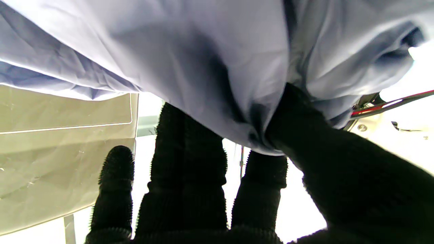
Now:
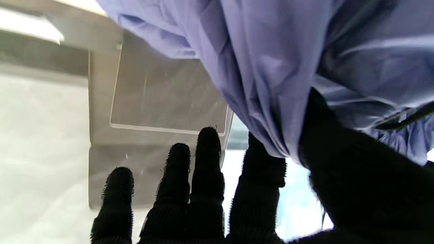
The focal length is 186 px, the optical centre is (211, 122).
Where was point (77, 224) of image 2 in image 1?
out of view
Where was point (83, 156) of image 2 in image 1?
out of view
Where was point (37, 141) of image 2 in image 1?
out of view
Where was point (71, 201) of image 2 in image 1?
out of view
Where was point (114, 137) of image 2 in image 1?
out of view
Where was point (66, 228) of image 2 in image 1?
out of view
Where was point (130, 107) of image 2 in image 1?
out of view
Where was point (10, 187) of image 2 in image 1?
out of view
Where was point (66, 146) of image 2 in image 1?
out of view
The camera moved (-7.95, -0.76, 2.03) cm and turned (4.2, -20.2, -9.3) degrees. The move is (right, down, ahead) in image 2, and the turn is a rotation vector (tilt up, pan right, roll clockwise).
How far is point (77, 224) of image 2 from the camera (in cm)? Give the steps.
Match in image 1: out of view, so can't triangulate
Depth ≈ 42.7 cm
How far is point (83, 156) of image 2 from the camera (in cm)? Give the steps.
Match in image 1: out of view, so can't triangulate
Depth ≈ 41.3 cm
